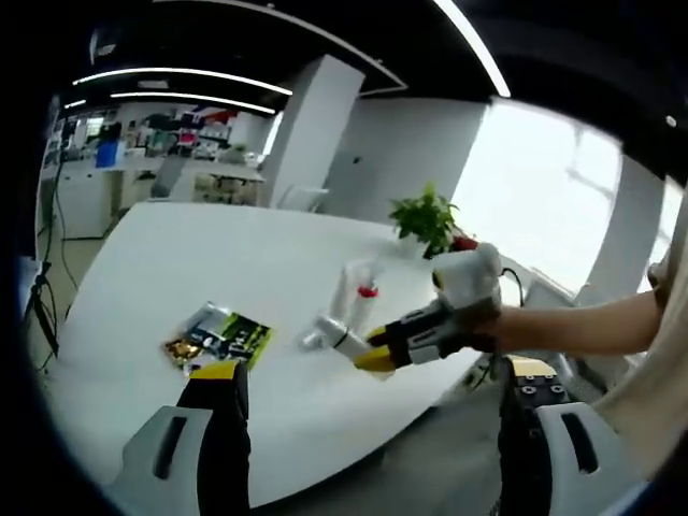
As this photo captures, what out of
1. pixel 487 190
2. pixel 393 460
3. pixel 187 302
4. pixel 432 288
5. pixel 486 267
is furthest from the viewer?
pixel 487 190

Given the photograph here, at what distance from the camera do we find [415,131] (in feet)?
8.616

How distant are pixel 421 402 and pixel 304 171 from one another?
2877 millimetres

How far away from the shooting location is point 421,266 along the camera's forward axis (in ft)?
3.611

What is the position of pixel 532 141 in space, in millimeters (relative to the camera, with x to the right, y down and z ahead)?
(1774, -1324, 1687)

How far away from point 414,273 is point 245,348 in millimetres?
771

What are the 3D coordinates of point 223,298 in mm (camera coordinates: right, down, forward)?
(-309, 72, 416)

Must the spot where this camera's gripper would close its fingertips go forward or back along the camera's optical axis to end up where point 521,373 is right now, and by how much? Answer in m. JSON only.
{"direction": "back", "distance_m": 0.043}

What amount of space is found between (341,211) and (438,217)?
2.630 m

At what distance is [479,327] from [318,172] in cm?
300.0

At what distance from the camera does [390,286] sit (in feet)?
2.509

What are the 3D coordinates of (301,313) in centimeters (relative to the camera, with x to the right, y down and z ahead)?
(-14.3, 10.6, 47.9)

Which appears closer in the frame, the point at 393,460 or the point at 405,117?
the point at 393,460

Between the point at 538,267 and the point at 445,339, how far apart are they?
89.08 inches

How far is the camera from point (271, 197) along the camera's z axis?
2.576 metres

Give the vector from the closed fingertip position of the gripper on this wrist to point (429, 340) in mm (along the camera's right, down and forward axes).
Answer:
(69, 29, 102)

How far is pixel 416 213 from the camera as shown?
1103mm

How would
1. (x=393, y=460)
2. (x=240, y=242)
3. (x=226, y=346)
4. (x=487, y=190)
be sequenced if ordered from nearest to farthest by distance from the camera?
(x=393, y=460)
(x=226, y=346)
(x=240, y=242)
(x=487, y=190)

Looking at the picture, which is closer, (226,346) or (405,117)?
(226,346)

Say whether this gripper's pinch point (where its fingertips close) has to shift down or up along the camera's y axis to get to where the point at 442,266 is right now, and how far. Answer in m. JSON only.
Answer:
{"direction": "up", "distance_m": 0.049}

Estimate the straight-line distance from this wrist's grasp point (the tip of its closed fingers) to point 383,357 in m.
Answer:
0.122

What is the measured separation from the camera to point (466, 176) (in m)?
2.271

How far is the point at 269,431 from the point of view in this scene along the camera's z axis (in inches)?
8.64

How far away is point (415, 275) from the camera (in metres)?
0.944

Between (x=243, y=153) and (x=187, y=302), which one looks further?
(x=243, y=153)

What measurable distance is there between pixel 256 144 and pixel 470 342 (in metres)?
6.278

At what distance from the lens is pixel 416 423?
0.307 metres
